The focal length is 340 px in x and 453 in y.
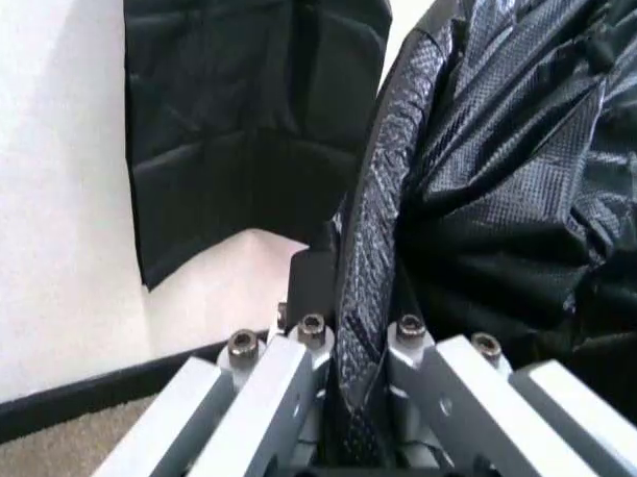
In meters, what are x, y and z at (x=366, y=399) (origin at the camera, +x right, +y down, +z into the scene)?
(0.013, 0.032, 0.090)

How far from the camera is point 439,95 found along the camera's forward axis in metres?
0.12

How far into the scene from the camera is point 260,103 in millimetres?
411

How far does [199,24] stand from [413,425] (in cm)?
32.4

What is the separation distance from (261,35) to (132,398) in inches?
17.08

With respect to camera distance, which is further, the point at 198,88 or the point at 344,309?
the point at 198,88

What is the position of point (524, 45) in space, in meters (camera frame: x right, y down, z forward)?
(0.074, -0.052, 0.123)

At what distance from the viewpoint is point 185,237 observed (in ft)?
1.28

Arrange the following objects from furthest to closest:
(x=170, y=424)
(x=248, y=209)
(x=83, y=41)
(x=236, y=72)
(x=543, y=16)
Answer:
(x=248, y=209), (x=236, y=72), (x=83, y=41), (x=543, y=16), (x=170, y=424)

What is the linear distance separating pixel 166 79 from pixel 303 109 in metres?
0.17

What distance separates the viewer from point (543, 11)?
12.3 cm

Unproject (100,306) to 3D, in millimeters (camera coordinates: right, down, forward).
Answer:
(-283, 66, 427)

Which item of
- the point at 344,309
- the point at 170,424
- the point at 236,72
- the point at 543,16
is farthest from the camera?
the point at 236,72

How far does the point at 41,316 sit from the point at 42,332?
2.0cm

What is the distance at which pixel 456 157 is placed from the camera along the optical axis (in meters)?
0.12

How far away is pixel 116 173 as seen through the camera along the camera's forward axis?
365 mm

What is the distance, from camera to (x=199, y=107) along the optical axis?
35.4cm

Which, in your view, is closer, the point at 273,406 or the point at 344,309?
the point at 273,406

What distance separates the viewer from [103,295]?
42.1cm

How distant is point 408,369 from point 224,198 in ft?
1.22

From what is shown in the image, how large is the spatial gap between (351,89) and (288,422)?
38.1 cm

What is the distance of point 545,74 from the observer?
12.6cm

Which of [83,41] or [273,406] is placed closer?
[273,406]
